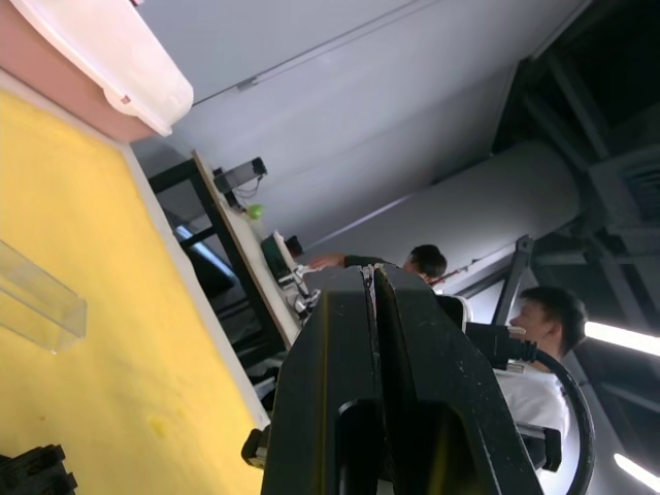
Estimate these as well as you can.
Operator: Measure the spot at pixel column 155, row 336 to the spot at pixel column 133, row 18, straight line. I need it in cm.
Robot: 34.9 cm
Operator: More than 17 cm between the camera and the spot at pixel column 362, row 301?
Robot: no
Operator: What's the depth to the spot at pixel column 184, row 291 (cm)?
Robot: 56.8 cm
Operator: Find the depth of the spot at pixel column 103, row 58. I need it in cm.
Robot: 44.5 cm
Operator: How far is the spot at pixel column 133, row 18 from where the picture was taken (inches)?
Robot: 17.6 in
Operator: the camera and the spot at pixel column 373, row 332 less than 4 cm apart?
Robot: no
